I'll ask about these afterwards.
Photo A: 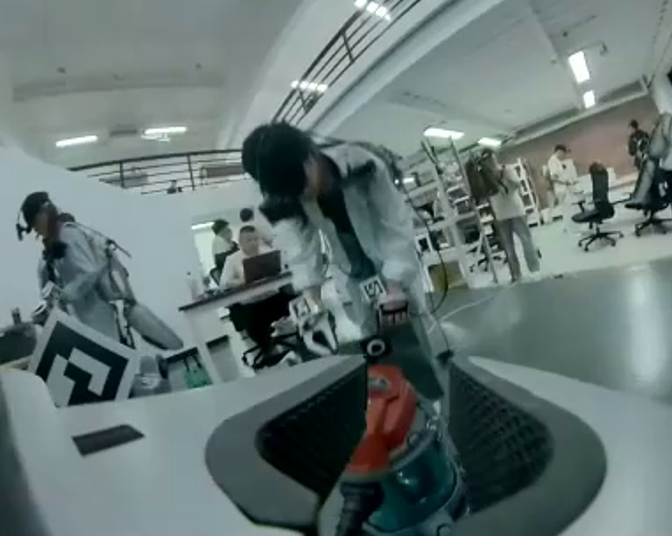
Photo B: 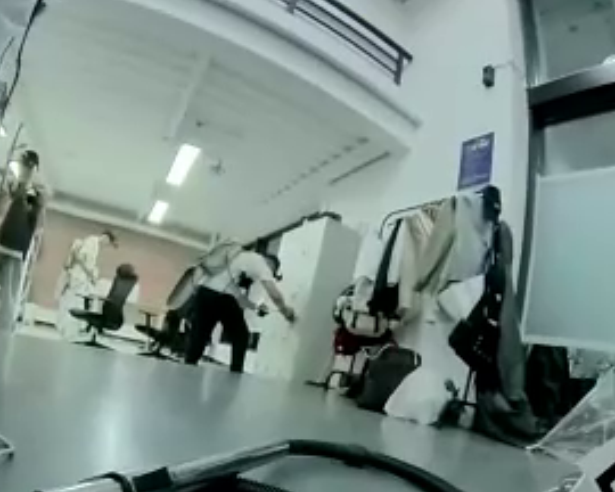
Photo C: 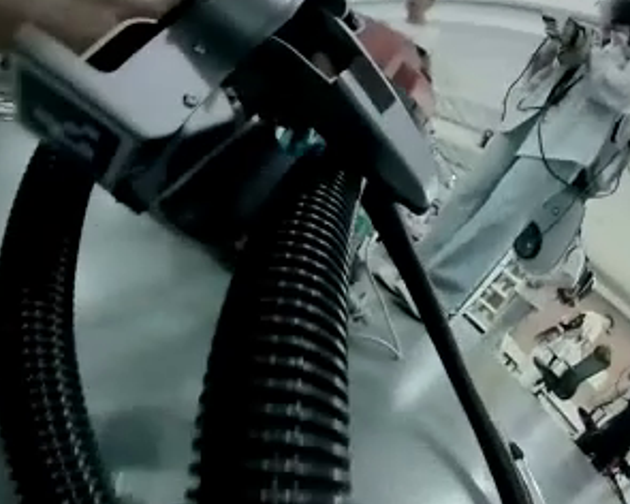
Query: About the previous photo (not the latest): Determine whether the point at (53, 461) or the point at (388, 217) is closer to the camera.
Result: the point at (53, 461)
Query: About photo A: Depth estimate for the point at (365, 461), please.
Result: ~50cm
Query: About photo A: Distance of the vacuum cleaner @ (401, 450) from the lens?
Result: ~51cm
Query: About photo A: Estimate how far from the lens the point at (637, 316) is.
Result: ~78cm
